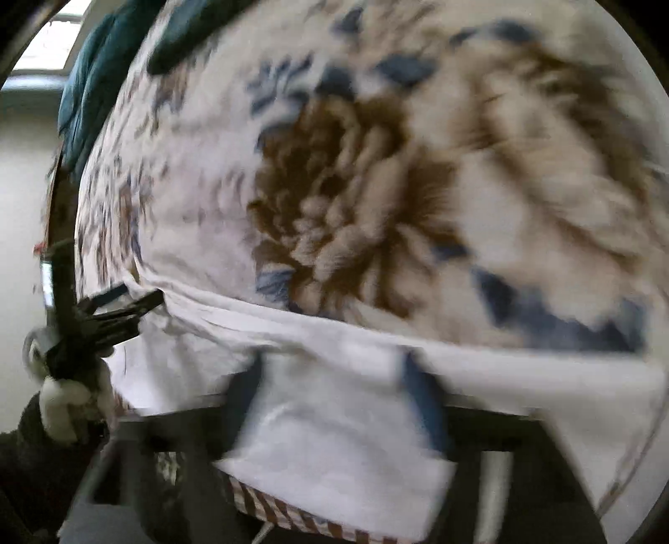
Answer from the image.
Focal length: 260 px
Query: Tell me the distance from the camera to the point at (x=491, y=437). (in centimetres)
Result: 5.4
